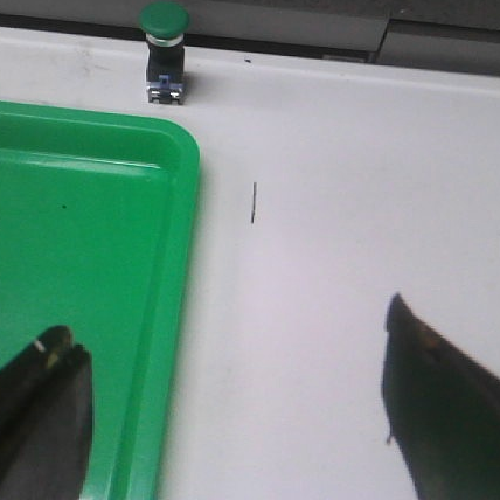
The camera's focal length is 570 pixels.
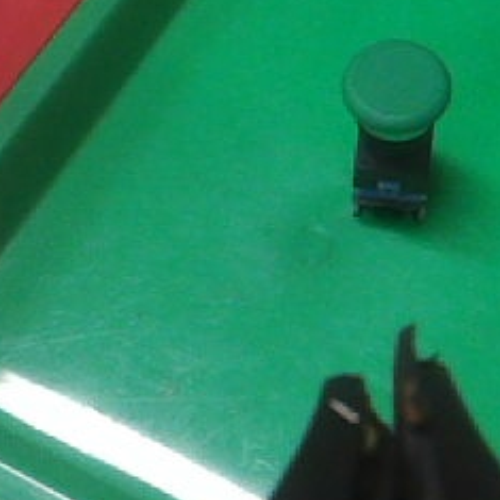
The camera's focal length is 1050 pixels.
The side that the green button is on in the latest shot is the right.
